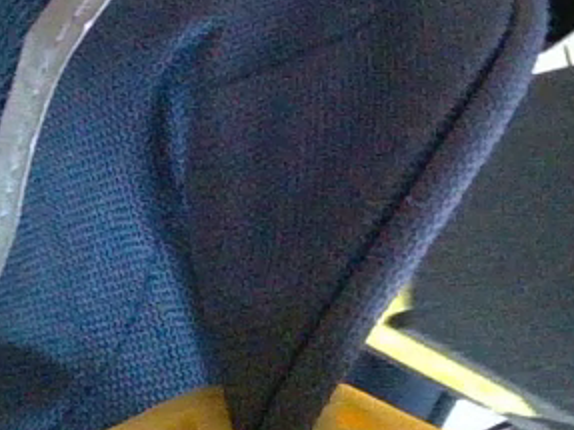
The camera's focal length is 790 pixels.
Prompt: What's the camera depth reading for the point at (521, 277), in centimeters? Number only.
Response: 12.7

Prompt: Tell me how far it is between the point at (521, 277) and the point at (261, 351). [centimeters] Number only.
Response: 5.8

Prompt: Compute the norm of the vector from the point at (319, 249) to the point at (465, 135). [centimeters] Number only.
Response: 2.0

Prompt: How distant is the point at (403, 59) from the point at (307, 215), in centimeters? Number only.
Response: 2.3

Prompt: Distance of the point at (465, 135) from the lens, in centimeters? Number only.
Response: 8.7

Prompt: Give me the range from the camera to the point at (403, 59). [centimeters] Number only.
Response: 9.6

